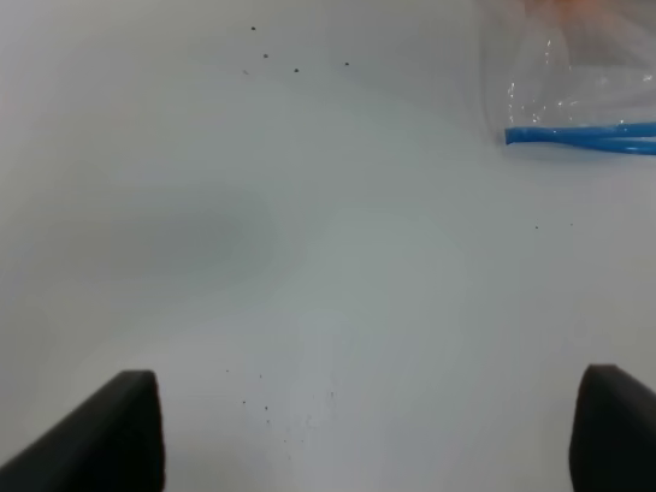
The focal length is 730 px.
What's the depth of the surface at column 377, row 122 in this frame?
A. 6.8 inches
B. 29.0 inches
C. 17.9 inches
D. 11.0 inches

C

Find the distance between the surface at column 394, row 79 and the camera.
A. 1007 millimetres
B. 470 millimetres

B

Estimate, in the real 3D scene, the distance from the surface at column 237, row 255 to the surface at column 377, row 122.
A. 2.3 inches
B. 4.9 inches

B

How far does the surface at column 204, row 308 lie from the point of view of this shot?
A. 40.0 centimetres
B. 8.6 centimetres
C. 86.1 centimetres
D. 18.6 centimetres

A

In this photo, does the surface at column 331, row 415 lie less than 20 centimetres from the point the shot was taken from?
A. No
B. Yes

A

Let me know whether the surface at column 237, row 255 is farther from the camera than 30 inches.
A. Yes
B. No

B

